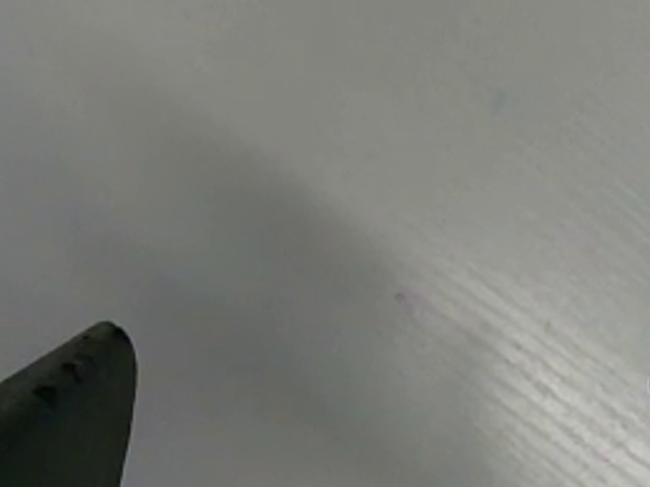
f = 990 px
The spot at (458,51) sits 30.2 centimetres from the camera.
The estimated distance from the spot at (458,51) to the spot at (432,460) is 12.4 centimetres.
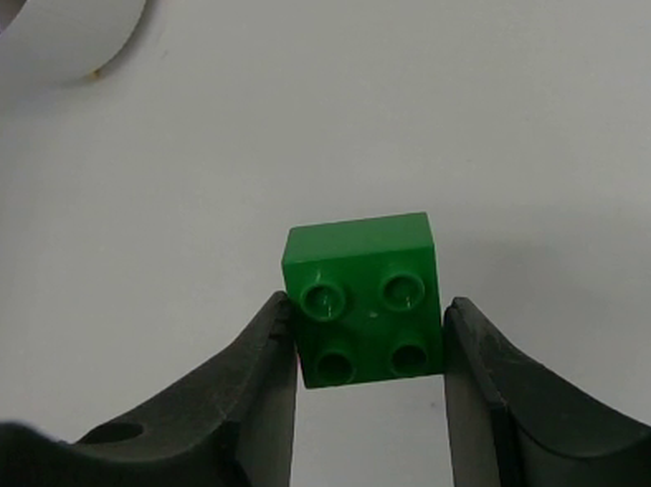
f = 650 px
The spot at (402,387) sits 35.7 centimetres from the camera.
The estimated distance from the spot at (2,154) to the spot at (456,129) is 38.4 centimetres.
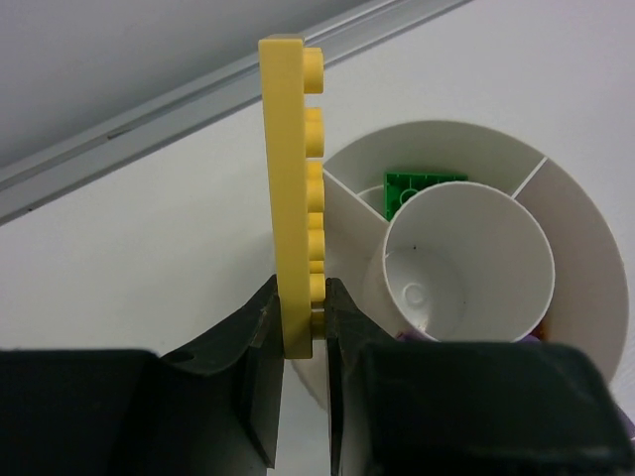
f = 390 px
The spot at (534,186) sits 18.8 centimetres from the camera.
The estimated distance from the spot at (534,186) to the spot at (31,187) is 34.8 centimetres.
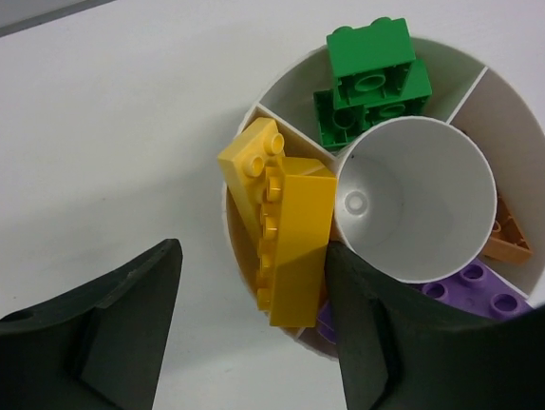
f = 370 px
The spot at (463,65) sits 16.4 centimetres from the camera.
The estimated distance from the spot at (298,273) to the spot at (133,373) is 6.7 centimetres.
